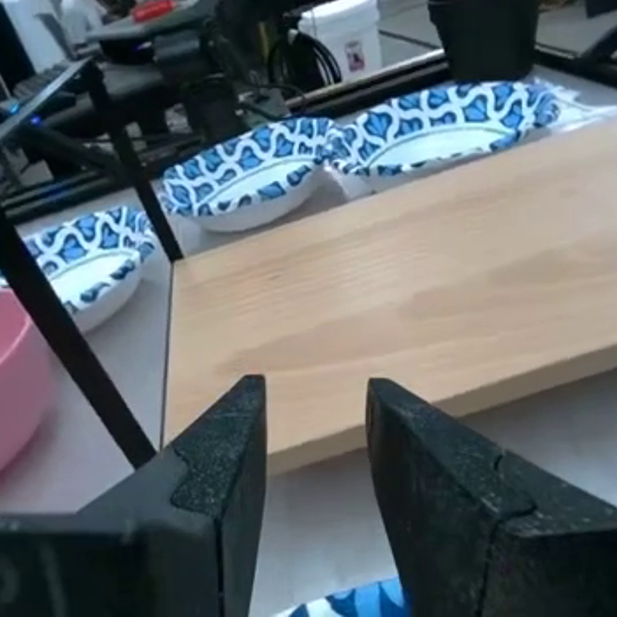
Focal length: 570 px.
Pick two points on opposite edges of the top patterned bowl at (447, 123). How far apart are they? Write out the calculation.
Physical size: about 16.6 cm
Edges: (329, 161), (549, 91)
Apparent size = sqrt((549 - 329)^2 + (161 - 91)^2) = 231 px
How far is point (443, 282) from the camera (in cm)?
27.1
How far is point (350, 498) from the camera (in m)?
0.23
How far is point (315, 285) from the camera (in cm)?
30.3
